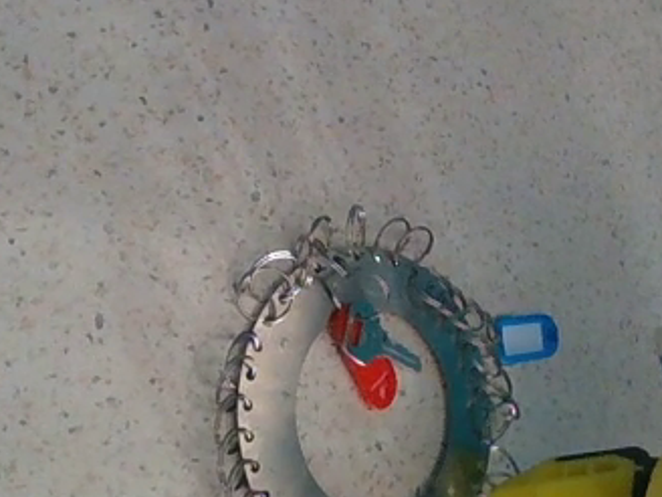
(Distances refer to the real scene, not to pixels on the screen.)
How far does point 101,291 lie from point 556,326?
9.97 inches

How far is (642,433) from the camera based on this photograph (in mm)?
464

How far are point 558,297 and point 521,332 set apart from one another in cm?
4.6

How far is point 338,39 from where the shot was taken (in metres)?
0.366

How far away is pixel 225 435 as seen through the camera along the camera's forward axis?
0.975 ft

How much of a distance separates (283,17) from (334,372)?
0.157 m

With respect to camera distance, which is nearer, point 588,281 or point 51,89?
point 51,89

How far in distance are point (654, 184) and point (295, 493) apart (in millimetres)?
328

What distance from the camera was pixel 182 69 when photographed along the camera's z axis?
1.014 ft

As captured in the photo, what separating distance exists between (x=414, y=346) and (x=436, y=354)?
0.48 inches

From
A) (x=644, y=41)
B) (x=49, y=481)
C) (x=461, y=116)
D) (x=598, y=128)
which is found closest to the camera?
(x=49, y=481)

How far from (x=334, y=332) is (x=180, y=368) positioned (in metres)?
0.073

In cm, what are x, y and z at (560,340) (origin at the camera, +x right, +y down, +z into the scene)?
(11.9, 4.8, 43.2)

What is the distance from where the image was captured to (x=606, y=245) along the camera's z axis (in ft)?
1.551

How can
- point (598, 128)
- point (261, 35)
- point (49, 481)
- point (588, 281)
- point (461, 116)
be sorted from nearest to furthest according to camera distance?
1. point (49, 481)
2. point (261, 35)
3. point (461, 116)
4. point (588, 281)
5. point (598, 128)

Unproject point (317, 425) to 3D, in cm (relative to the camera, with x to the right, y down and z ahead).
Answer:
(-0.6, 7.1, 32.5)

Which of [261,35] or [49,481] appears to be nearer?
[49,481]

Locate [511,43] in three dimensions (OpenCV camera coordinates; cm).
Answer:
(10.1, -11.6, 44.9)

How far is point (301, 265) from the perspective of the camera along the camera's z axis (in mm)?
332

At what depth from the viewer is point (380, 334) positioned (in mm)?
343

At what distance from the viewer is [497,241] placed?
16.24 inches

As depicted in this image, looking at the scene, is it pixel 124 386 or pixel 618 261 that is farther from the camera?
pixel 618 261

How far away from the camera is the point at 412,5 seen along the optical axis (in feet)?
1.319
